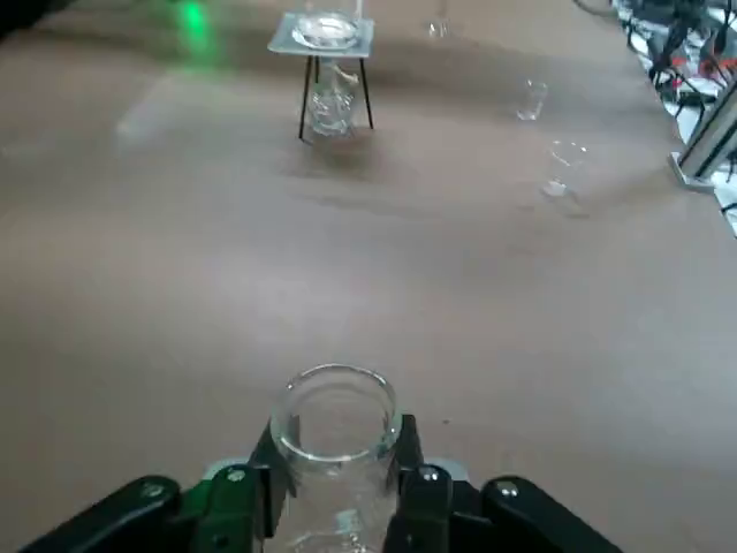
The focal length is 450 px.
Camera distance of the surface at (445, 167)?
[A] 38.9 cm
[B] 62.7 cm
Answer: [B]
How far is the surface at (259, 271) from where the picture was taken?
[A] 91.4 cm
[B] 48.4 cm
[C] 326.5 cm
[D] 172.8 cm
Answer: [B]
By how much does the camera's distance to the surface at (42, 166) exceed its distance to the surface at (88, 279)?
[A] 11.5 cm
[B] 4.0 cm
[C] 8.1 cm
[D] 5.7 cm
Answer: [A]
